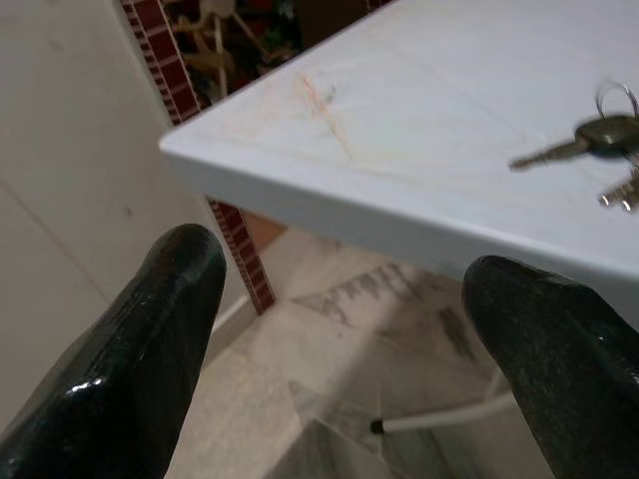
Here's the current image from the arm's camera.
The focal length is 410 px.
What's the range from the camera to the surface at (571, 205)?
Answer:
About 21.3 centimeters.
how far the surface at (325, 159) from the keys near (597, 150)
Answer:
About 17.0 centimeters.
